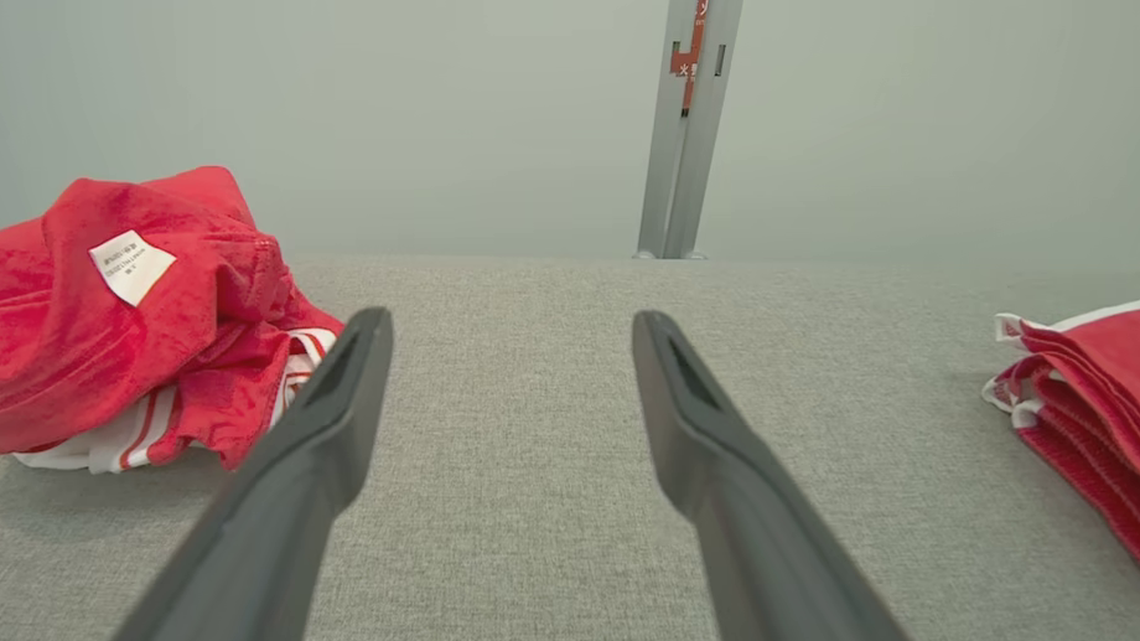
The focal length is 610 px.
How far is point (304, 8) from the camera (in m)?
0.662
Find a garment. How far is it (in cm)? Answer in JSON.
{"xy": [127, 311], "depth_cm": 24.6}
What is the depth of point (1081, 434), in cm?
26.4
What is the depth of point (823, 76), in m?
0.697
